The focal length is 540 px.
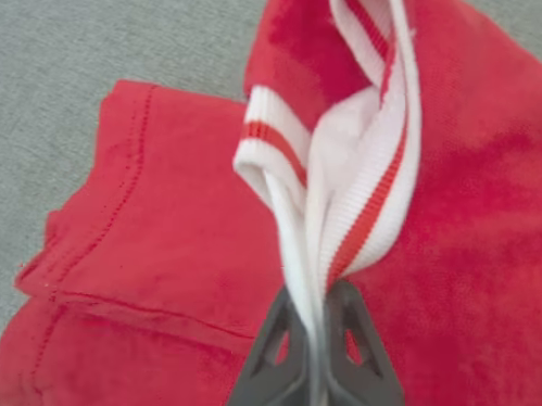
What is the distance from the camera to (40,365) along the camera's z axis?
200mm

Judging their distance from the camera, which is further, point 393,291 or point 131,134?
point 131,134

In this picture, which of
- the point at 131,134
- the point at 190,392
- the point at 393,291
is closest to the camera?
the point at 393,291

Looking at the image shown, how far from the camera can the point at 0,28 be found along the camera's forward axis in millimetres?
285

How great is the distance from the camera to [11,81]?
0.886 ft

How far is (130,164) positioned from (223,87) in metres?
0.049

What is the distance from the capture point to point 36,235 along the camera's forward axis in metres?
0.240

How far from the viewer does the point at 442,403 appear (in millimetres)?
141

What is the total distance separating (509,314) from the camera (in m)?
0.142

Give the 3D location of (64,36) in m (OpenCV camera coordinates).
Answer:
(-0.096, -0.078, 0.268)

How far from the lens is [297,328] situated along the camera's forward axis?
0.085 m

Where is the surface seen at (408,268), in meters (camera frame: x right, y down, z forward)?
(0.040, 0.019, 0.150)

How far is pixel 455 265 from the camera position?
0.149m

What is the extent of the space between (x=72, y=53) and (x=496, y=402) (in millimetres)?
233

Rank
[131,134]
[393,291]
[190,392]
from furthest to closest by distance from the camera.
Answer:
[131,134] → [190,392] → [393,291]

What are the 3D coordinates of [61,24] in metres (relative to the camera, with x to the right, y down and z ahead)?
(-0.099, -0.085, 0.272)

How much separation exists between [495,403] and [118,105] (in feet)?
0.594

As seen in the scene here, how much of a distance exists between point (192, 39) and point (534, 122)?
0.150 m

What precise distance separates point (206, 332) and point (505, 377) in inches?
3.77

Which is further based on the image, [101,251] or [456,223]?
[101,251]

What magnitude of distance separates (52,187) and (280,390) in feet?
0.652

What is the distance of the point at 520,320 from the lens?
14.0 cm

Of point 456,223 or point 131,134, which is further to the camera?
point 131,134
